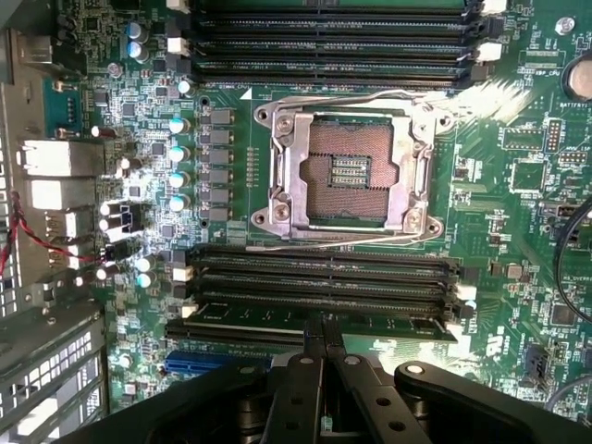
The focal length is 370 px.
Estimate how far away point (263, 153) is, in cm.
19.6
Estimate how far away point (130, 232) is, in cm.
20.2
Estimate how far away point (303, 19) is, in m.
0.181
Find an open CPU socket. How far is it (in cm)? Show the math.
Pixel: (347, 172)
Endpoints: (270, 164), (430, 168)
Size in the image = √((430 − 270)² + (168 − 164)²) = 160 px
True size ≈ 8.2 cm
Distance from the camera = focal length × true size / size in the image = 370 × 8.2 / 160 = 19.0 cm
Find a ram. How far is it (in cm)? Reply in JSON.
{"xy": [388, 327], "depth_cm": 18.4}
